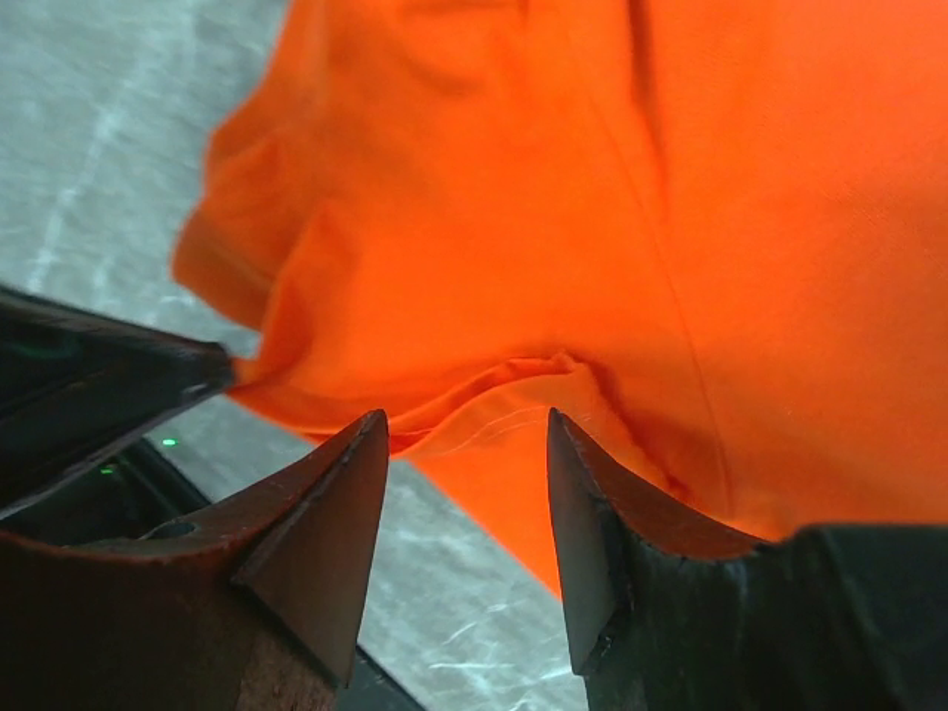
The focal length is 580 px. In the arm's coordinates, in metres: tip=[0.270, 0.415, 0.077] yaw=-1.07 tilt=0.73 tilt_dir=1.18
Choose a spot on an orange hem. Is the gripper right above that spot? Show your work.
Orange hem: at (711, 222)
Going straight down, the gripper lands at: (533, 376)
Error right in the image ~ 0.046 m
Error up in the image ~ 0.048 m
Image right, in the arm's axes = (cos(yaw), sin(yaw)) = (cos(-1.07), sin(-1.07)) = (0.480, -0.877)
Image up, in the arm's axes = (-sin(yaw), cos(yaw)) = (0.877, 0.480)
Move = error right * image right + error up * image up = 0.046 * (0.480, -0.877) + 0.048 * (0.877, 0.480) = (0.064, -0.017) m
Target = tip + move = (0.270, 0.415) + (0.064, -0.017) = (0.334, 0.398) m
Length of the move = sqrt(0.064**2 + (-0.017)**2) = 0.066 m
Lined up (within 0.02 m)? 0.066 >= 0.02, so no
